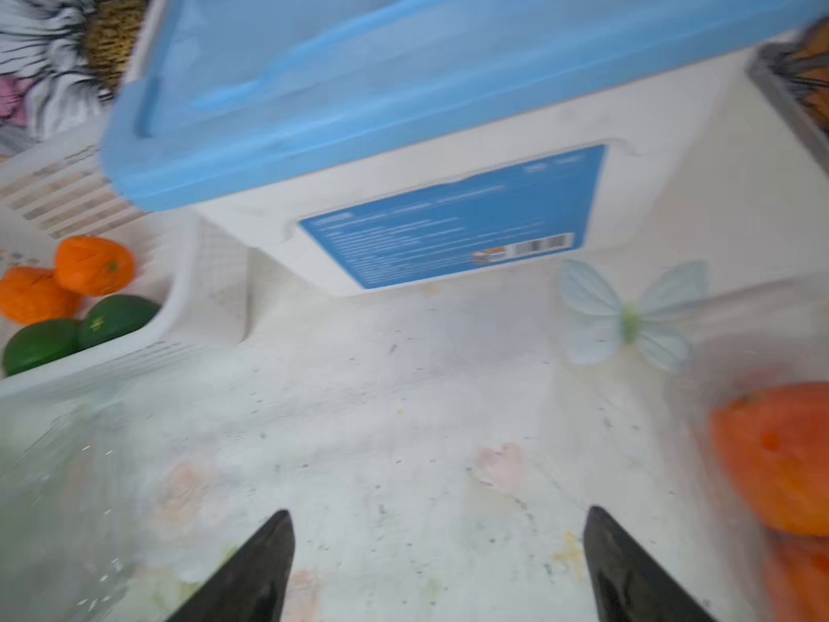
<question>How far is the container at (419, 139) beyond where the jaws currently end, along the gripper axis?</question>
<answer>around 11.3 cm</answer>
<question>By how much should the gripper move forward to bring its tips level with the green fruit at (122, 312)?</question>
<answer>around 23.0 cm</answer>
<question>How should I move — left/right, up/down — so the gripper aims at the container at (419, 139)?</question>
<answer>left by 0.9 cm, up by 8.7 cm</answer>
<question>Sideways distance, fingertips to the green fruit at (122, 312)?</question>
<answer>left by 29.5 cm</answer>
